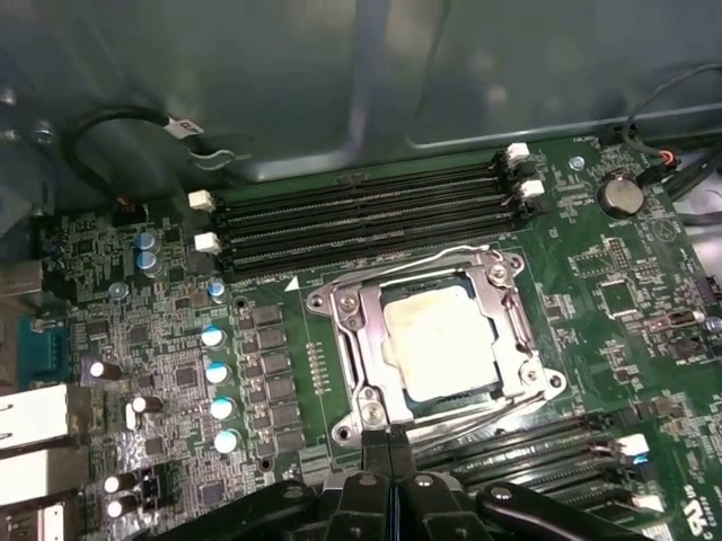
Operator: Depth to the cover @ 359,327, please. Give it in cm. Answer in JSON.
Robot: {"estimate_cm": 19.1}
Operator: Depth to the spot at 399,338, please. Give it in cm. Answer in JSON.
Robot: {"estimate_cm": 18.6}
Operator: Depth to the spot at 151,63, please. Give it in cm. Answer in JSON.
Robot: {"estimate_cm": 14.1}
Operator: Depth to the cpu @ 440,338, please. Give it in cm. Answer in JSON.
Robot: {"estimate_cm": 18.7}
